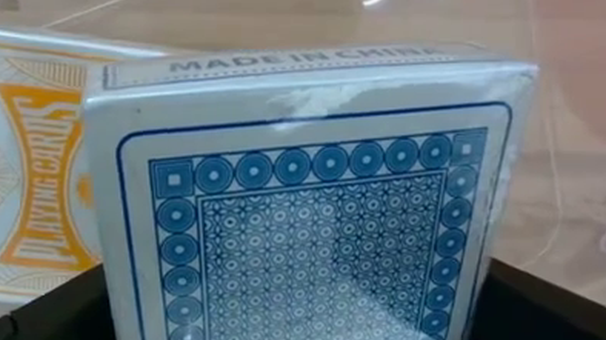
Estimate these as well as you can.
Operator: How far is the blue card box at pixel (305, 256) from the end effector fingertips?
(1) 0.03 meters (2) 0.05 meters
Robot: (1) 0.03 meters
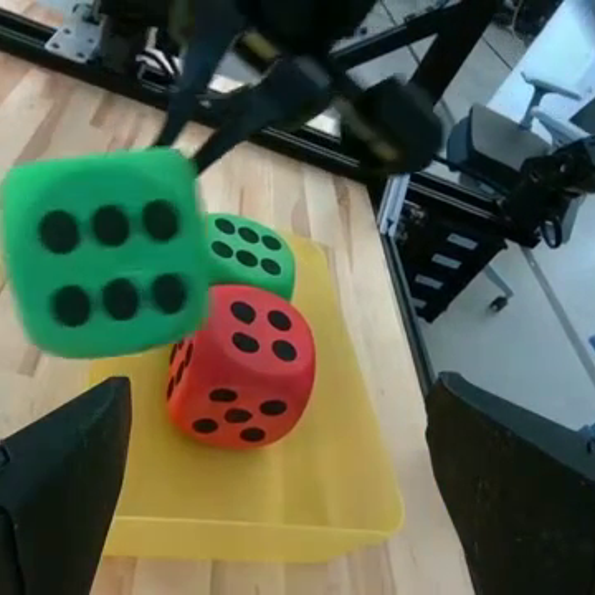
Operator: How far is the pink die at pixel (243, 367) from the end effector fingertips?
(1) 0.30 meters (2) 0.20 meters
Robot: (2) 0.20 meters
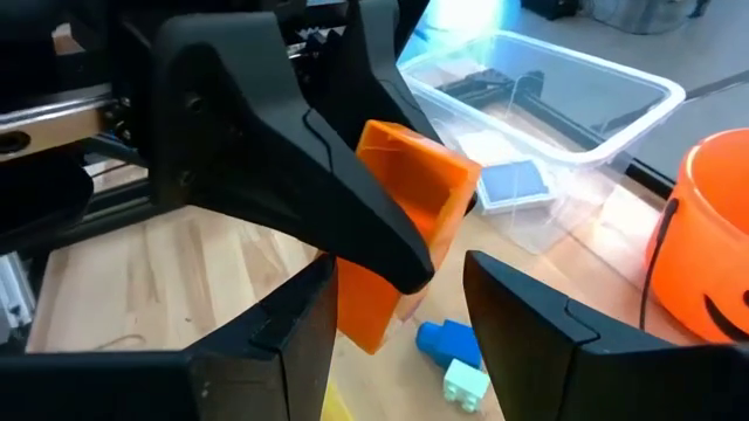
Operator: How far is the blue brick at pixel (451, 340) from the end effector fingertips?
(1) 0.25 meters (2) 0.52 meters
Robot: (1) 0.25 meters
